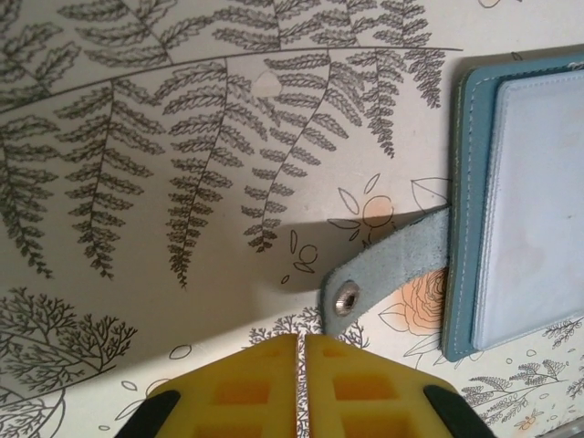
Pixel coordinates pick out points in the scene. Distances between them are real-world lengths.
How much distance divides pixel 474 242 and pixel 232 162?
3.23 inches

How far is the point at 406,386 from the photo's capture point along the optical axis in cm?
6.3

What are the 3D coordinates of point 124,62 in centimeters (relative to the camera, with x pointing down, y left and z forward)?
(-3.3, 3.6, 7.3)

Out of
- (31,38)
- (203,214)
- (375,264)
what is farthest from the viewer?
(375,264)

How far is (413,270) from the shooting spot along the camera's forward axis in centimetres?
11.7

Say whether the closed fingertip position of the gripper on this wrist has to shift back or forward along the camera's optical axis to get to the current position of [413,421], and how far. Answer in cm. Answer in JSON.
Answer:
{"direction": "back", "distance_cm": 3.9}

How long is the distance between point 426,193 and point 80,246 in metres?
0.096

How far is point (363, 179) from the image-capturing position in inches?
4.00

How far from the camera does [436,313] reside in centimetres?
13.0

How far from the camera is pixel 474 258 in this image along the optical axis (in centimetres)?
11.8

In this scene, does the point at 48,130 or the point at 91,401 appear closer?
the point at 48,130

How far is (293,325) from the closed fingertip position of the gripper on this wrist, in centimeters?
1.7

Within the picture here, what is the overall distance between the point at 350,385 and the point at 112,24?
8.7cm

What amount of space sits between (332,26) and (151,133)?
5.0 centimetres

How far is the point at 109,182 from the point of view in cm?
8.0

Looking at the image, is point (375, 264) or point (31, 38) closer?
point (31, 38)

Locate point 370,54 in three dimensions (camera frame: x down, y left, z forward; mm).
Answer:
(-42, -19, 90)

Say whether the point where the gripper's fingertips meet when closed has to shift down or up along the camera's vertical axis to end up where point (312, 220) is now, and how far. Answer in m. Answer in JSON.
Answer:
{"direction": "up", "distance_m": 0.034}

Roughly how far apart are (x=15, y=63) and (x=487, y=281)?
5.54 inches

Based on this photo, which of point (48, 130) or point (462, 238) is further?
point (462, 238)

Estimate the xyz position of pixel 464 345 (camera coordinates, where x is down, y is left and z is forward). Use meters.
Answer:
(0.047, -0.063, 0.132)

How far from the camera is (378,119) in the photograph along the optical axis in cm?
9.7

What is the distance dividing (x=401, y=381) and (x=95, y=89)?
8.4cm

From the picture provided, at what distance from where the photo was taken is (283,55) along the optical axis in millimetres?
83

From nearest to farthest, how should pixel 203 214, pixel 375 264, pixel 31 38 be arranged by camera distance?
pixel 31 38 → pixel 203 214 → pixel 375 264

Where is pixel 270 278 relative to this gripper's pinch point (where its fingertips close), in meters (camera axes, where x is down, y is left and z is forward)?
(-0.017, 0.009, 0.008)

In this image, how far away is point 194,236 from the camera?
0.090 meters
